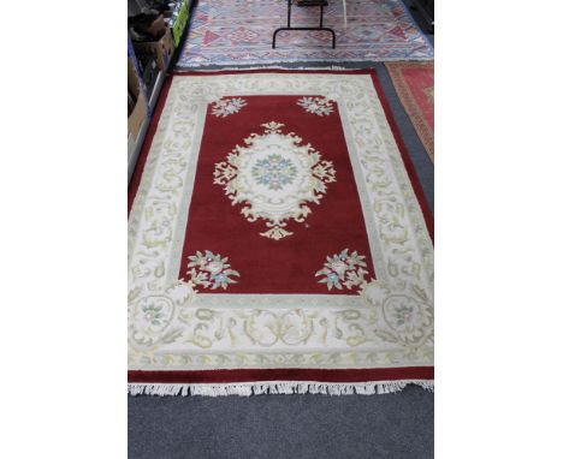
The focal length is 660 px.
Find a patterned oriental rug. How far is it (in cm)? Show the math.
Location: (278, 240)
Opposite edges: (256, 72), (297, 392)
Span in the image = √((297 − 256)² + (392 − 72)²) = 323 px
Physical span ≈ 190.0 cm
Depth = focal length × physical span / span in the image = 660 × 190.0 / 323 = 388.2 cm
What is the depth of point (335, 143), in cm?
456.1
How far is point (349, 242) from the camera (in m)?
3.87
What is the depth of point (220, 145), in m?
4.53
